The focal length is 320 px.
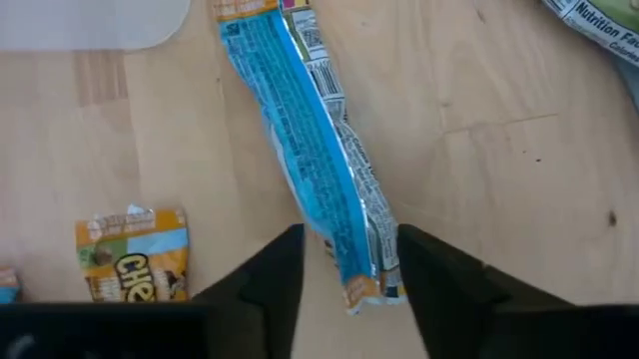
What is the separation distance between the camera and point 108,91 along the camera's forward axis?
0.520 feet

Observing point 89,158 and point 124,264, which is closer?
point 124,264

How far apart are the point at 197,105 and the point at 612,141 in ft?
0.584

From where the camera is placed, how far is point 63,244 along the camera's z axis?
15.9cm

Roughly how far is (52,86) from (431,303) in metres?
0.199

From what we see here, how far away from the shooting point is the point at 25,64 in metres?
0.164

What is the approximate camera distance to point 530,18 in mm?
134

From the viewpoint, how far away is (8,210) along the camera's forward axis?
0.164 metres

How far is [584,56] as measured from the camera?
0.131 metres

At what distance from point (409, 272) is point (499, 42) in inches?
4.20

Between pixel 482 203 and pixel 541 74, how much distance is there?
0.059m

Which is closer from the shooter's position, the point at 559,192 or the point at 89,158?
the point at 559,192

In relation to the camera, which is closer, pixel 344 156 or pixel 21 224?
pixel 344 156

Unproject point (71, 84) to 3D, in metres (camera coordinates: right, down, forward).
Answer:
(-0.125, -0.049, 0.161)

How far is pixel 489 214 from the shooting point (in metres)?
0.134

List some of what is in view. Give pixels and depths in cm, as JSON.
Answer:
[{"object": "blue bar", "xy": [305, 150], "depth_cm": 12.2}]

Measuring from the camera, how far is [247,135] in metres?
0.149

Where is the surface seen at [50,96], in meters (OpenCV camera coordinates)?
(-0.137, -0.043, 0.162)
